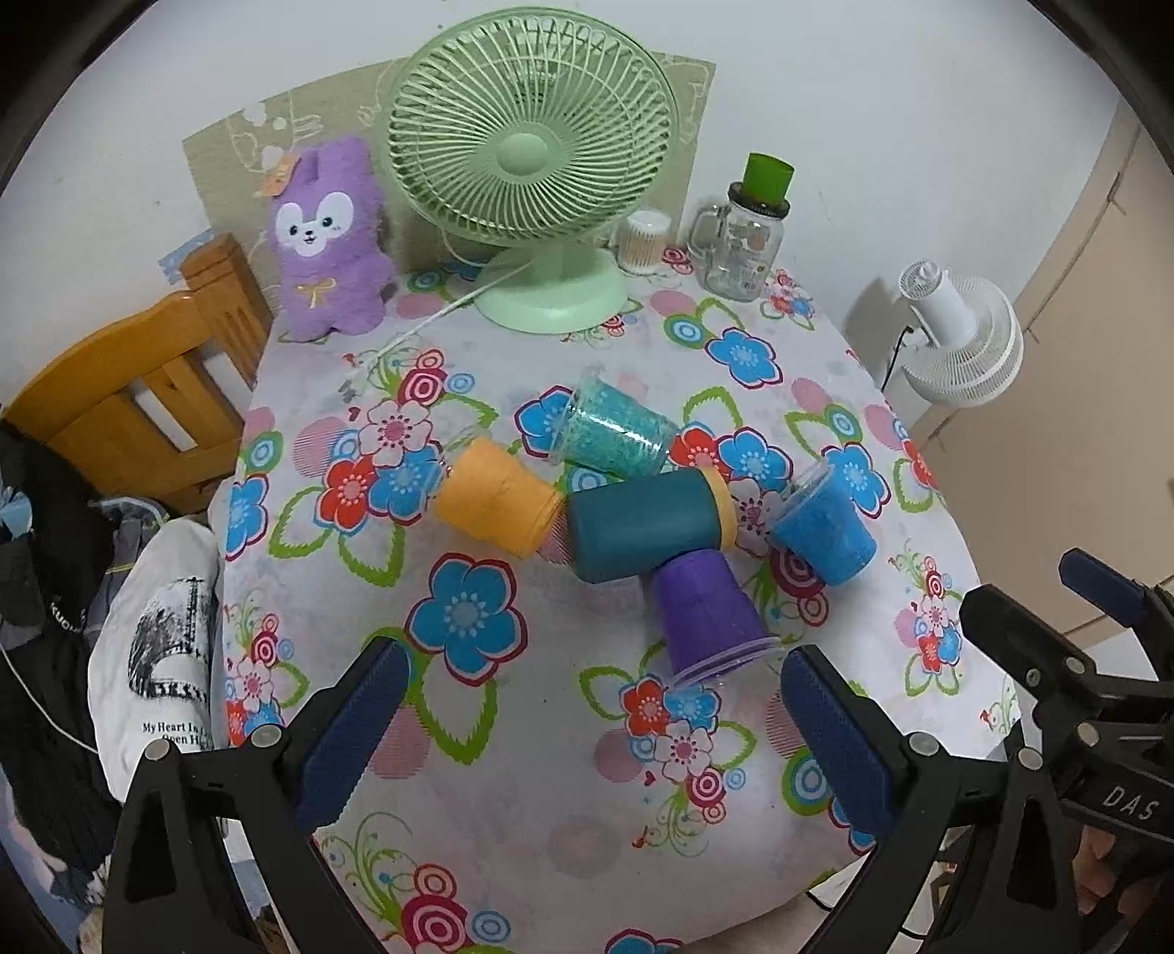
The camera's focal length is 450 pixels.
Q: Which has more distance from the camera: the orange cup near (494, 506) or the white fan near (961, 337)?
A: The white fan.
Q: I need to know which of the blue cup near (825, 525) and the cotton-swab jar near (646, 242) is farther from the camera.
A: The cotton-swab jar.
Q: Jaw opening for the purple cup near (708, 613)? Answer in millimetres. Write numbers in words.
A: Fifty-seven millimetres.
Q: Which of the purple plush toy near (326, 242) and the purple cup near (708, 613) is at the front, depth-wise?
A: The purple cup.
